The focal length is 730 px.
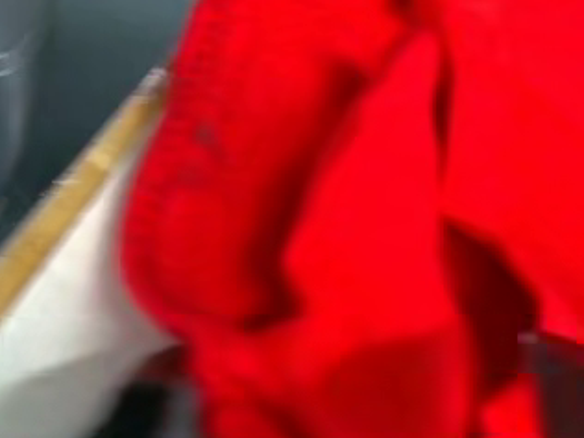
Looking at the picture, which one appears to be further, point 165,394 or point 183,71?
point 183,71

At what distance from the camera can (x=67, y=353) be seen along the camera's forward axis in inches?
3.72

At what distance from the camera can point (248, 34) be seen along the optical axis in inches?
4.56

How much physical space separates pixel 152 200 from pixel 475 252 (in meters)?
0.056

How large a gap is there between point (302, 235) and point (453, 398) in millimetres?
33

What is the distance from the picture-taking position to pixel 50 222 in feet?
0.331

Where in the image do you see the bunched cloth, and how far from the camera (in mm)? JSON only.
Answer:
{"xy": [359, 305], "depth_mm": 102}

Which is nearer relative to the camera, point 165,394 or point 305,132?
point 165,394

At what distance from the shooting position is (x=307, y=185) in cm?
10.9

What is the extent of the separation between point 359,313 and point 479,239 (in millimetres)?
34

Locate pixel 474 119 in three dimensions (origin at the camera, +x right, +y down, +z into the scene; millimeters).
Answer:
(34, -18, 134)

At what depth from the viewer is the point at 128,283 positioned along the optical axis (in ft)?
0.319

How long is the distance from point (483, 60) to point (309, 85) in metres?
0.044

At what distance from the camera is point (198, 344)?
0.095m

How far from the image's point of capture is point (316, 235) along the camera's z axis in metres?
0.103

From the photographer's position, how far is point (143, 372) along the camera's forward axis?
0.089 metres

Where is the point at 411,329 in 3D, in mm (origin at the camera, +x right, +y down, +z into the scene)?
(18, 16, 105)
